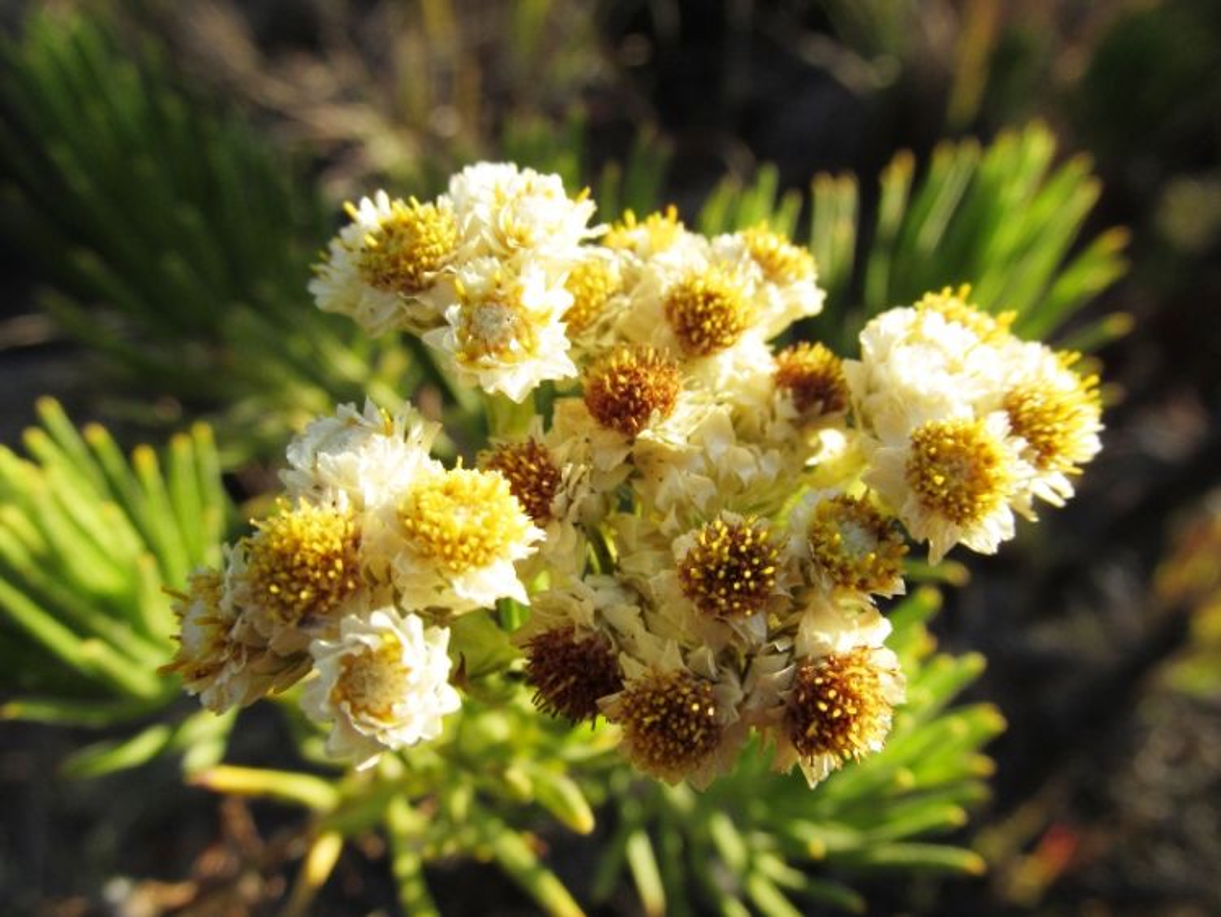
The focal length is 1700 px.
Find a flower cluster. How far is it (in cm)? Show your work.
Pixel: (634, 484)
Opposite edges: (191, 582), (1096, 432)
Span in pixels = √((1096 − 191)² + (582 − 432)²) = 917 px
Physical span ≈ 6.1 cm
Distance from the camera = focal length × physical span ÷ span in pixels = 1700 × 6.1 ÷ 917 = 11.3 cm
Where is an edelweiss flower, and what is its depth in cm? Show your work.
Pixel: (839, 693)
Opposite edges: (811, 785), (865, 611)
Span in pixels = √((865 − 811)² + (785 − 611)²) = 182 px
Physical span ≈ 1.2 cm
Distance from the camera = focal length × physical span ÷ span in pixels = 1700 × 1.2 ÷ 182 = 11.2 cm
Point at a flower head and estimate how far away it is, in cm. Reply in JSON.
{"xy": [381, 684], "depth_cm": 10.2}
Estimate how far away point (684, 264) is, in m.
0.121
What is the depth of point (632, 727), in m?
0.106
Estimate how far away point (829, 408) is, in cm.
11.8
